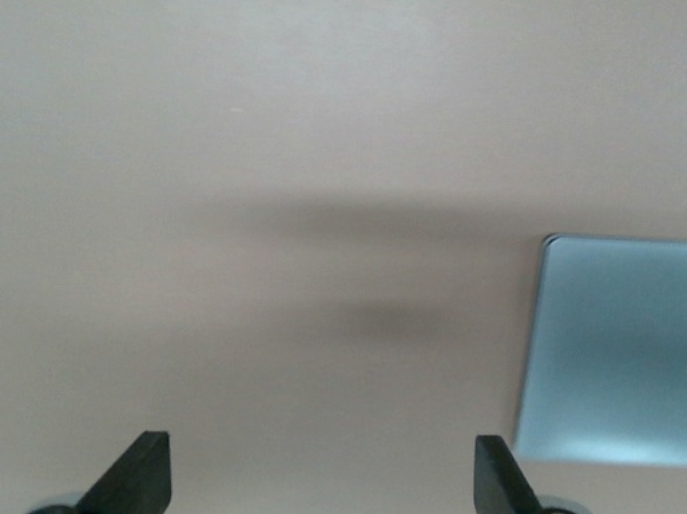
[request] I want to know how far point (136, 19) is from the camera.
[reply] Maybe 14.9 in.
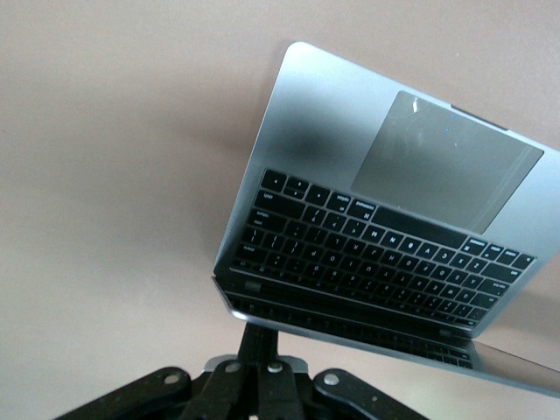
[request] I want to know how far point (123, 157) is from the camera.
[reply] Maybe 10.3 in.
